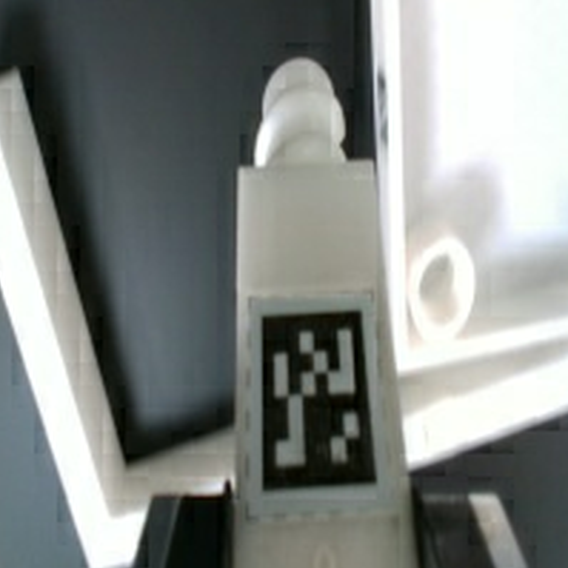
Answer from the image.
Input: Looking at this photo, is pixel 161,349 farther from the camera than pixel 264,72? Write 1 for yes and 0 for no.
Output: 1
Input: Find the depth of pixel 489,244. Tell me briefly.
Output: Its depth is about 0.257 m.
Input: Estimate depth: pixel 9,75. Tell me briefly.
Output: Close to 0.237 m.
